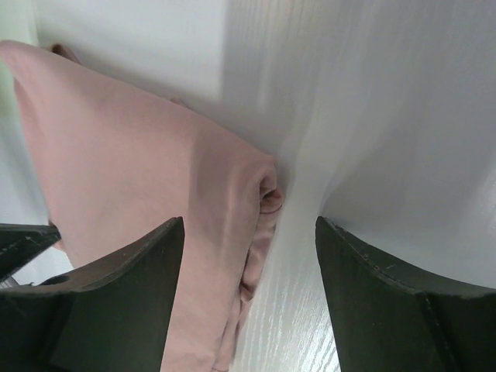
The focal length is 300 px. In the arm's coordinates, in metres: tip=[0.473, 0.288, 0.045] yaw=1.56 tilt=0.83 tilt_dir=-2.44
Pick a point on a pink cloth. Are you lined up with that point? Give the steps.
Pink cloth: at (128, 160)
Spot straight below the gripper: (259, 212)
Gap right in the picture ≈ -0.103 m
Gap up in the picture ≈ 0.016 m
Picture right, in the arm's axes = (cos(yaw), sin(yaw)) = (cos(1.56), sin(1.56)) = (0.011, 1.000)
Picture up, in the arm's axes = (-sin(yaw), cos(yaw)) = (-1.000, 0.011)
Move = gap right · picture right + gap up · picture up = -0.103 · (0.011, 1.000) + 0.016 · (-1.000, 0.011) = (-0.017, -0.103) m
Goal = tip + move = (0.473, 0.288) + (-0.017, -0.103) = (0.456, 0.185) m
Distance to move = √((-0.017)² + (-0.103)²) = 0.104 m
Lined up (within 0.02 m)? 0.104 ≥ 0.02, so no
